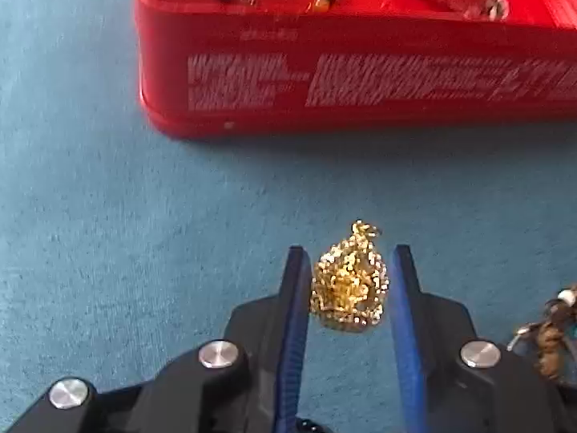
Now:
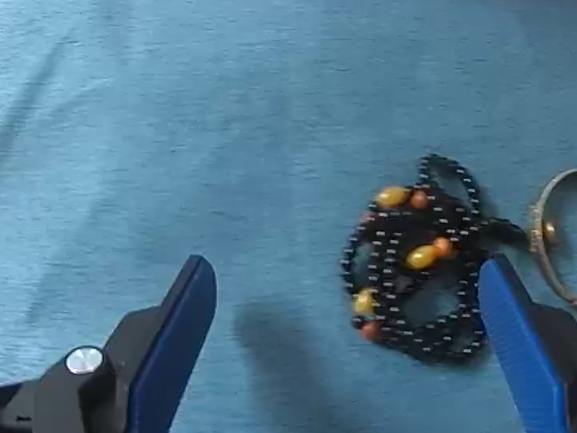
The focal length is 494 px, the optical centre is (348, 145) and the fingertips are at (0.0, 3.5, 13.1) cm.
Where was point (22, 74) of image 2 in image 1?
out of view
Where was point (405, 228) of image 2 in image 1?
out of view
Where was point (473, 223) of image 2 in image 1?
out of view
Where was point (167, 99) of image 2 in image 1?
[34, 366]
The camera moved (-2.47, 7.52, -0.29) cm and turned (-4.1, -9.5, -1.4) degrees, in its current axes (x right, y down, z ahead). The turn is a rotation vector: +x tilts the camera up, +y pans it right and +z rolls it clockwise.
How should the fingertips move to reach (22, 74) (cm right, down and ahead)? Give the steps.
Same point in image 1: out of view, so can't triangulate
Estimated depth ≈ 14.7 cm
Right of the camera ≈ -11.7 cm
Down from the camera ≈ -2.5 cm
Offset = (right, down, depth) - fingertips = (-11.7, -2.5, 14.7) - (0.0, 3.5, 13.1) = (-11.7, -6.0, 1.6) cm
Between the fingers? no
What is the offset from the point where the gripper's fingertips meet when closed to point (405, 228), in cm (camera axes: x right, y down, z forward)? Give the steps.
Same point in image 1: out of view, so can't triangulate
Estimated depth ≈ 13.7 cm
Right of the camera = (x - centre x) × depth / focal length = (405 - 348) × 13.7 / 494 = 1.6 cm
Down from the camera = (y - centre y) × depth / focal length = (228 - 145) × 13.7 / 494 = 2.3 cm
Offset = (right, down, depth) - fingertips = (1.6, 2.3, 13.7) - (0.0, 3.5, 13.1) = (1.6, -1.2, 0.6) cm
Between the fingers? maybe
